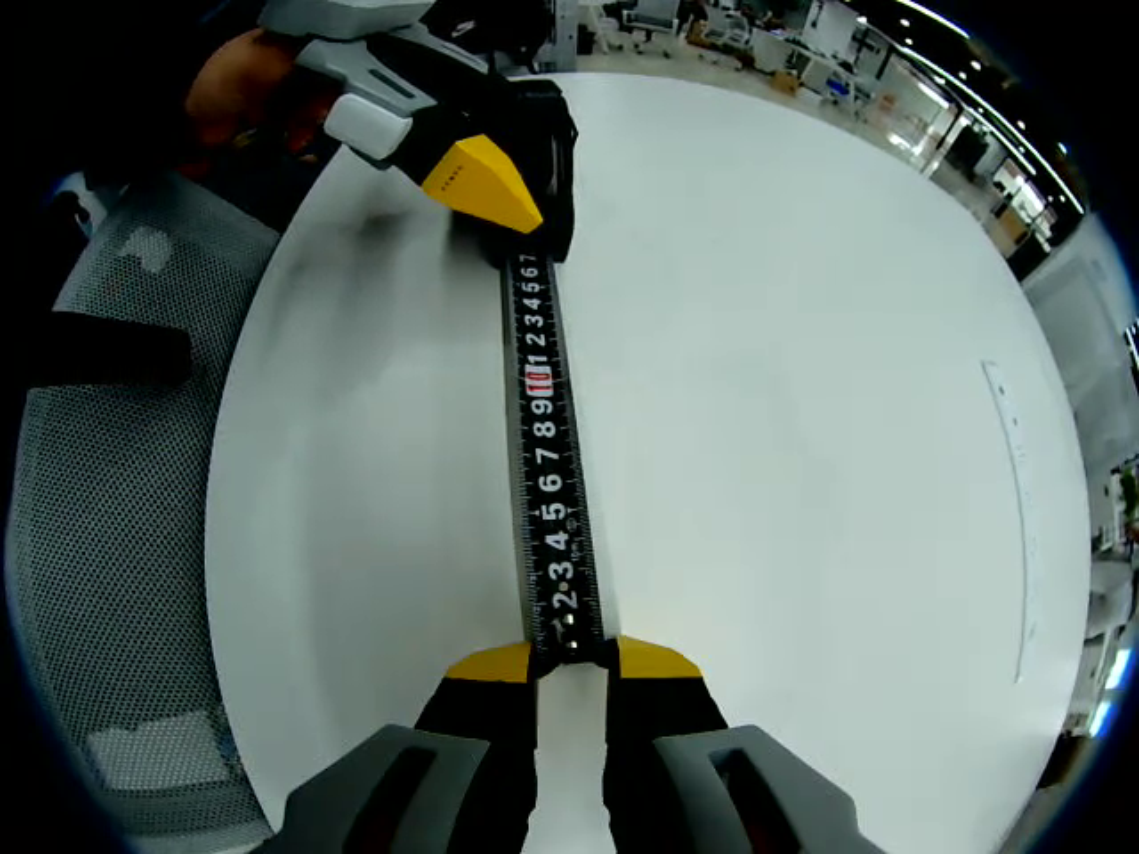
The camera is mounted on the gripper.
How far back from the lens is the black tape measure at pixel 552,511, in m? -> 0.119
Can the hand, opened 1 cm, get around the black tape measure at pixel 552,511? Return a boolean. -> false
